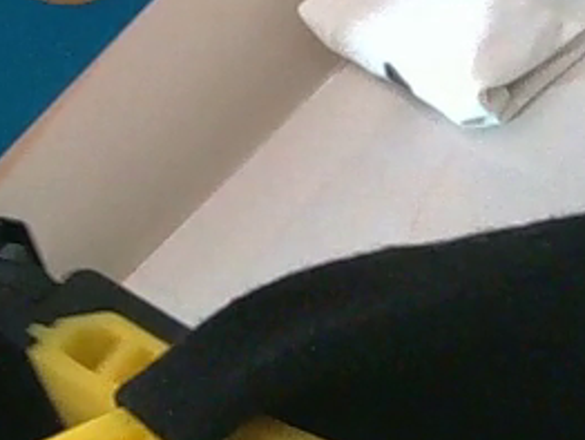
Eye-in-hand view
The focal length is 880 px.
viewer distance to pixel (x=48, y=52) ... 677 millimetres
viewer distance to pixel (x=54, y=407) ... 190 millimetres
viewer distance to pixel (x=79, y=206) ... 747 millimetres
